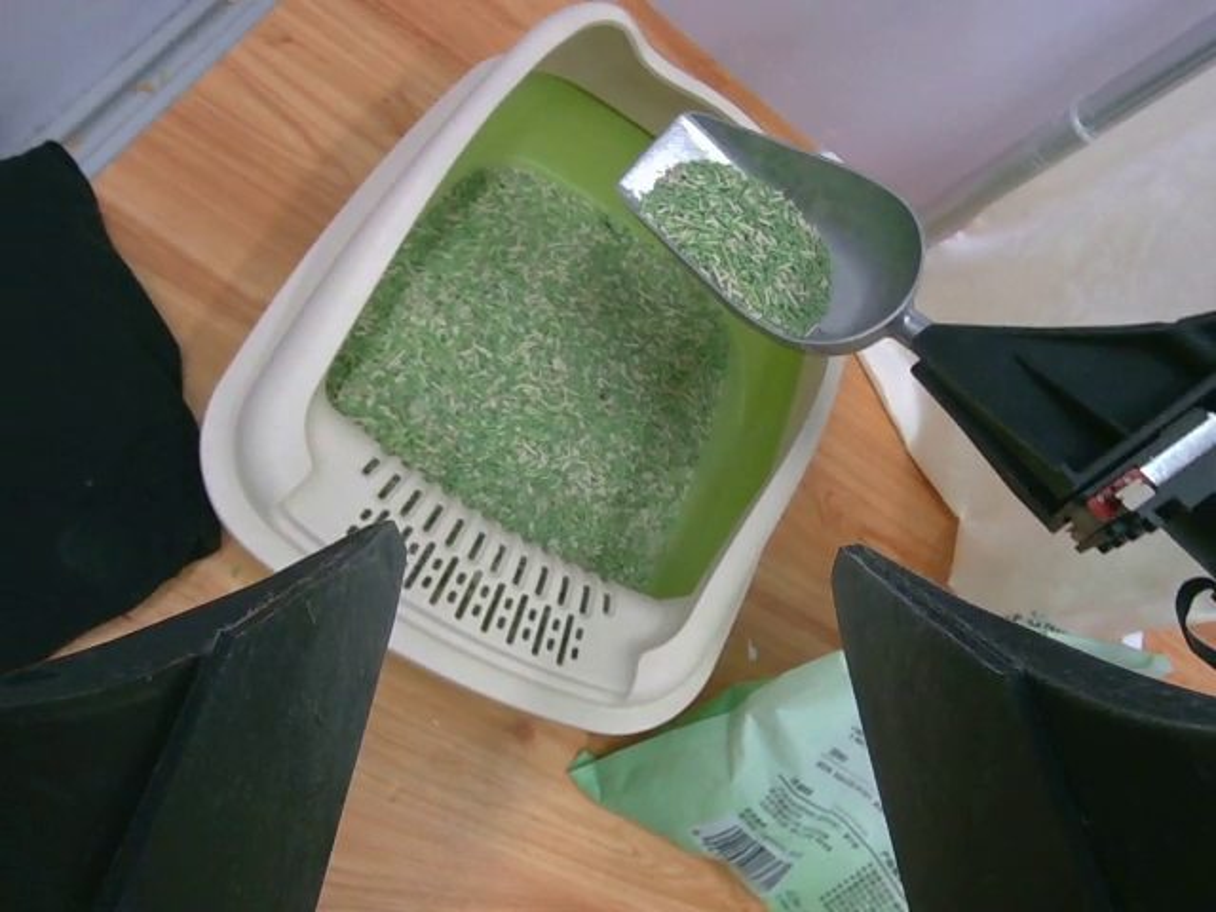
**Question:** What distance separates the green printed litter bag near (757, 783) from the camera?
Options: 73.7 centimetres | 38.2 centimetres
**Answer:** 38.2 centimetres

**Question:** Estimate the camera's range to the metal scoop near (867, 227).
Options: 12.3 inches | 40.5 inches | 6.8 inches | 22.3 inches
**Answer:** 12.3 inches

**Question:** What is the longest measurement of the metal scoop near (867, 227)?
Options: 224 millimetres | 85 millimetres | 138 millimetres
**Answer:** 138 millimetres

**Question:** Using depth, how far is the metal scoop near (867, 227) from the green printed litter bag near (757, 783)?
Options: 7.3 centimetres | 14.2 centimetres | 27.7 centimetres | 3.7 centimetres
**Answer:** 27.7 centimetres

